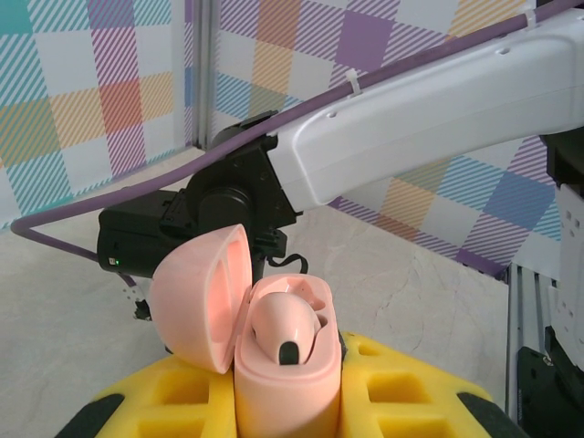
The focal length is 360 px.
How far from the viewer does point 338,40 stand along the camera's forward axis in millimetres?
652

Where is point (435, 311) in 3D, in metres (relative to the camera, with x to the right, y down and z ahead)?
(0.227, 0.139, 0.543)

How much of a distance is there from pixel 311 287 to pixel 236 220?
0.135m

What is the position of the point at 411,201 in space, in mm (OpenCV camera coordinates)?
(253, -38, 722)

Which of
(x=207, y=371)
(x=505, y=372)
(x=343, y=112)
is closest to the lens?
(x=207, y=371)

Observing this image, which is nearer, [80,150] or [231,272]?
[231,272]

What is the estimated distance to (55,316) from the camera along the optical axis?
0.432 m

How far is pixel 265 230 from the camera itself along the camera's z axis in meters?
0.237

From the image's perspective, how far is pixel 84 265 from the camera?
503 millimetres

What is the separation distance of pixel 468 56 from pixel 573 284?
22.1 cm

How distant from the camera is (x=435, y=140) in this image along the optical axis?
0.204m

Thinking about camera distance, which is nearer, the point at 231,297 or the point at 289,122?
the point at 231,297

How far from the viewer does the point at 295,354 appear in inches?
2.40

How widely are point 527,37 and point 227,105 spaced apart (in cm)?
73.0

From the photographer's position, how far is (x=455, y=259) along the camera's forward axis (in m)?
0.729

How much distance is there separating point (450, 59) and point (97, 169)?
65.4 centimetres

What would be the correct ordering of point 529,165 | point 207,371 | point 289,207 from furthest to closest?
point 529,165, point 289,207, point 207,371

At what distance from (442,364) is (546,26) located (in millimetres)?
414

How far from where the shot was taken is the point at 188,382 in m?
0.067

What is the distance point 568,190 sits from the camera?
0.252 metres

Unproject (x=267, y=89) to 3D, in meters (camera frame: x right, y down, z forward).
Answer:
(-0.041, -0.280, 0.768)

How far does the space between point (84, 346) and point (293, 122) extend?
0.367m

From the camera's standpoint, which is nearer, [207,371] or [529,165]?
[207,371]
